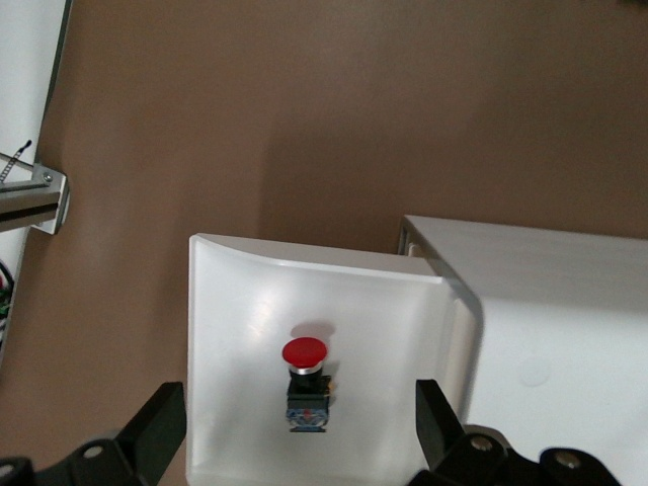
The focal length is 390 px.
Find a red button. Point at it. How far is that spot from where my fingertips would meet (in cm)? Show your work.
Where the fingertips would meet: at (300, 387), depth ≈ 16.4 cm
Red button: at (305, 351), depth ≈ 32.7 cm
Ahead = object depth − fingertip depth = 32.7 − 16.4 = 16.3 cm
Right of the fingertips ≈ -0.7 cm
Down from the fingertips ≈ 3.0 cm
Distance = √(ahead² + right² + down²) = √(16.3² + (-0.7)² + 3.0²) = 16.6 cm
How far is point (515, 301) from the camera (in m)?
0.20
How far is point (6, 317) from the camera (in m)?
0.53
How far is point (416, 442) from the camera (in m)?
0.37
